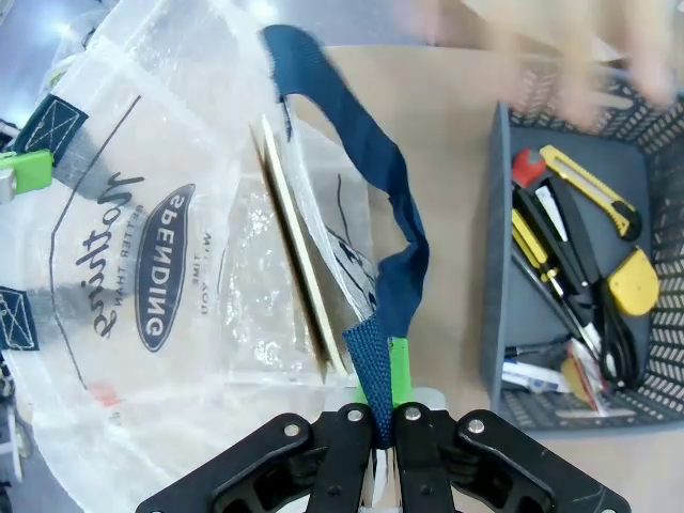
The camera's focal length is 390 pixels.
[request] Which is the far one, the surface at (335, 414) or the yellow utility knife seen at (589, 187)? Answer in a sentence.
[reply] Between the surface at (335, 414) and the yellow utility knife seen at (589, 187), the one lying at greater depth is the yellow utility knife seen at (589, 187).
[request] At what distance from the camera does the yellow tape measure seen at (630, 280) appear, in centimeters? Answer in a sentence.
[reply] The yellow tape measure seen at (630, 280) sits 32.5 cm from the camera.
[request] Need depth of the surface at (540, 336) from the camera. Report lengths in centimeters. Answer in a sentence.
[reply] Along the camera's viewing axis, the surface at (540, 336) is 36.0 cm out.
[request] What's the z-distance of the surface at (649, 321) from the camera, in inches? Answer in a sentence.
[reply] The estimated depth of the surface at (649, 321) from the camera is 13.2 in.
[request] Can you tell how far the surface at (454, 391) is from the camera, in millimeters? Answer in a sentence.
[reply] Looking through the camera, the surface at (454, 391) is about 372 mm away.
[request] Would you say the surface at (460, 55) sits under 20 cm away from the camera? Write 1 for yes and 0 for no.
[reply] 0
